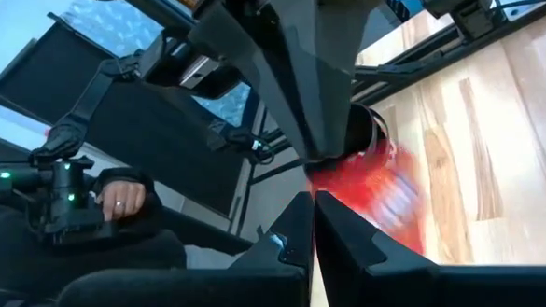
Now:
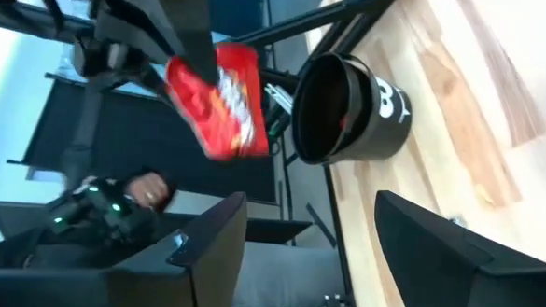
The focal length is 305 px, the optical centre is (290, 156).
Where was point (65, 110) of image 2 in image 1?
[57, 55]
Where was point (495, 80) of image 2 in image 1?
[476, 169]
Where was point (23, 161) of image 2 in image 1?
out of view
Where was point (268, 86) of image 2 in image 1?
hidden
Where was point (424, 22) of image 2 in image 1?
[434, 108]
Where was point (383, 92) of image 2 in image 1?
[391, 149]
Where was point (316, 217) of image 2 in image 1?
hidden
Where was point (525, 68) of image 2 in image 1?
[499, 167]
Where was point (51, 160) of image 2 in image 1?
[24, 100]
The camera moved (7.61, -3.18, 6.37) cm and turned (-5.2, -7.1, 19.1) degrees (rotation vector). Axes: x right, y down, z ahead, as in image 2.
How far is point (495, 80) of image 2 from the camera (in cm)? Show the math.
Match in image 1: (476, 169)
Lens distortion: small
With the camera's turn undone = (476, 169) rotated by (5.2, 7.1, -19.1) degrees = (522, 67)
Shift in x = 522 - 495 = 27 px
Pixels from centre = 522 - 290 = 232 px
Depth = (focal length · move right - pixels from centre · move ahead) / shift = (305 · 7.61 - 232 · 6.37) / 27 = (2321.05 - 1477.84) / 27 = 843.21 / 27 = 31.2 cm
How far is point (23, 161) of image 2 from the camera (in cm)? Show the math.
Match in image 1: out of view, so can't triangulate
Depth by eye ≈ 167.0 cm
